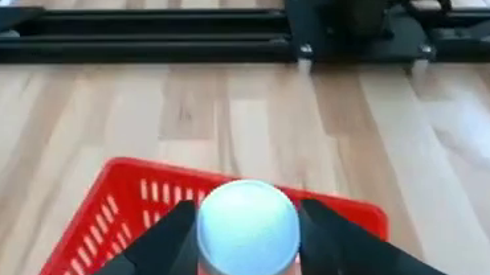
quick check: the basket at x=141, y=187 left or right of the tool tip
left
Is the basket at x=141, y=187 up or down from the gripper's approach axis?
down
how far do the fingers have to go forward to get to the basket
5.0 inches
